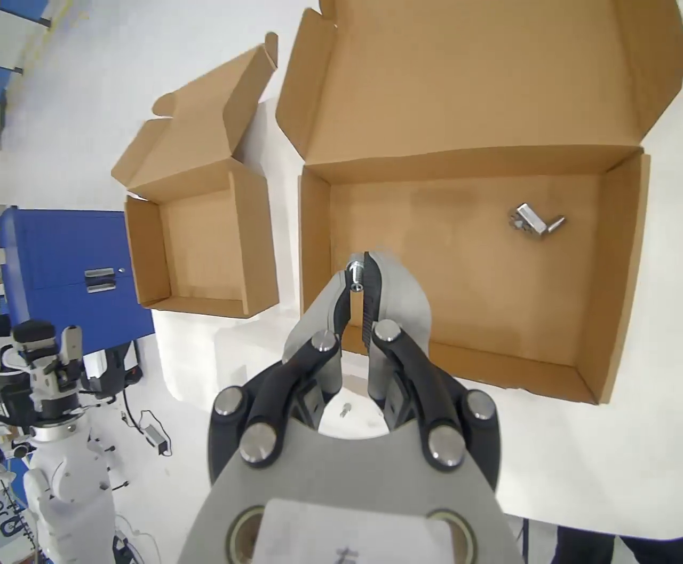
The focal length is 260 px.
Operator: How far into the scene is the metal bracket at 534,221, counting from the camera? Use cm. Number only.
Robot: 25.0
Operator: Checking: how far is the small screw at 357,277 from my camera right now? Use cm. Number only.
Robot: 12.3
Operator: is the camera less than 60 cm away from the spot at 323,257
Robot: Yep.
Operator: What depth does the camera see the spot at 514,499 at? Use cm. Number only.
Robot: 31.6
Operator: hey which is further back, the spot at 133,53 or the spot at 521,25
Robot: spot at 133,53
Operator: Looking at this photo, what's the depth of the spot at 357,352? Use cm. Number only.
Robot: 30.1
